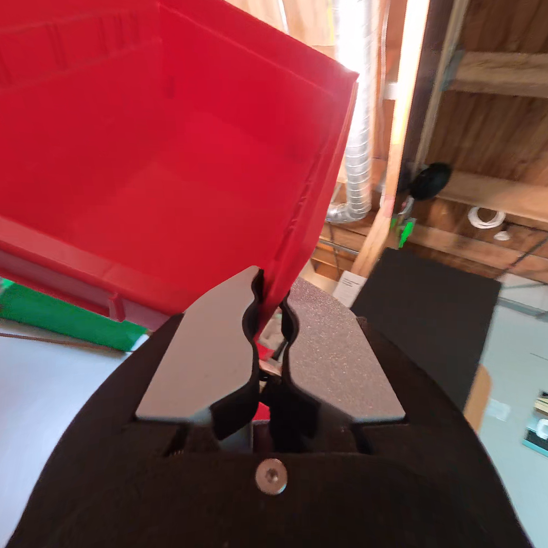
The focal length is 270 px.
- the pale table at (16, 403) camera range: 32cm
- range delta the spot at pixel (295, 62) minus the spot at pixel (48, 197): 8cm
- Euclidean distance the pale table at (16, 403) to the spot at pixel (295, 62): 49cm
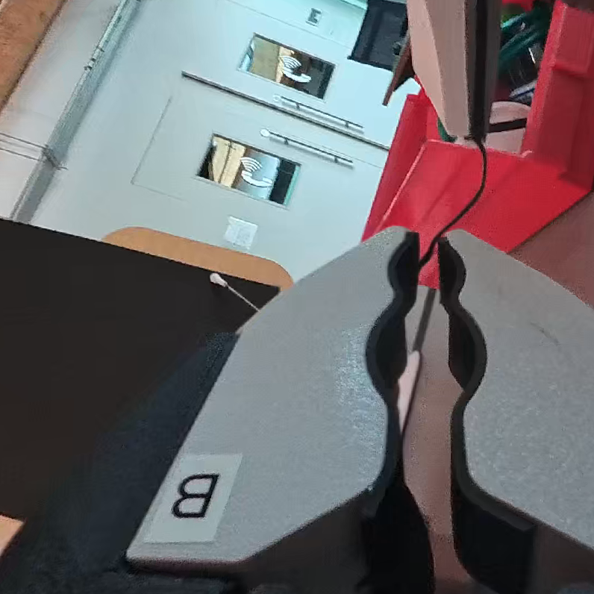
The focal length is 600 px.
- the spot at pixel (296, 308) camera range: 10cm
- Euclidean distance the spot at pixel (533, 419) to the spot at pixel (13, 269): 75cm
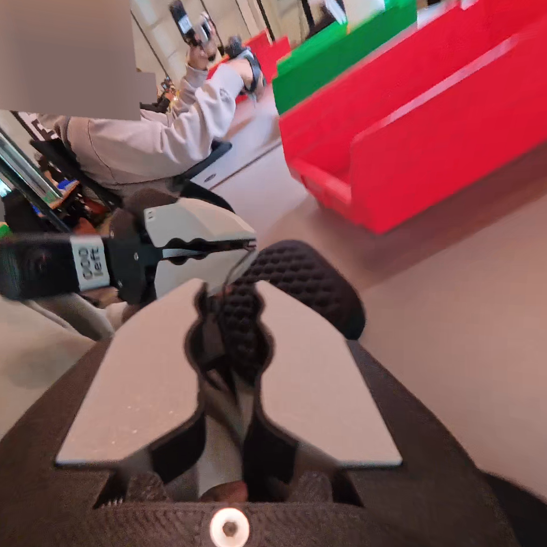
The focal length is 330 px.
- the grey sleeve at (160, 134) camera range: 86cm
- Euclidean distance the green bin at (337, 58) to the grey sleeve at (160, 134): 45cm
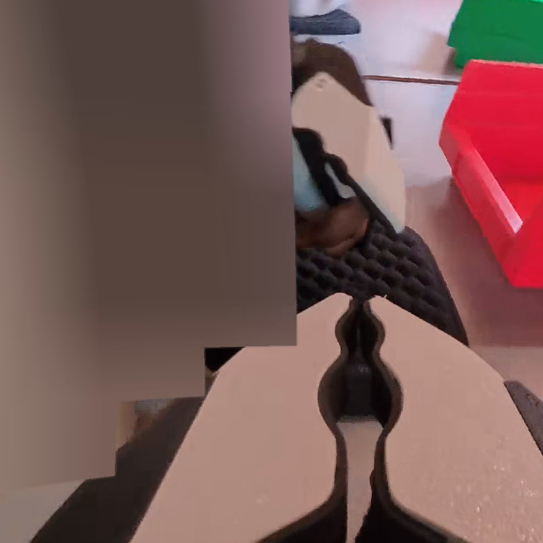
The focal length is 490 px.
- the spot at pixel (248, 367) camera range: 10cm
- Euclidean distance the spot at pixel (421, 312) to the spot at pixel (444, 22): 91cm
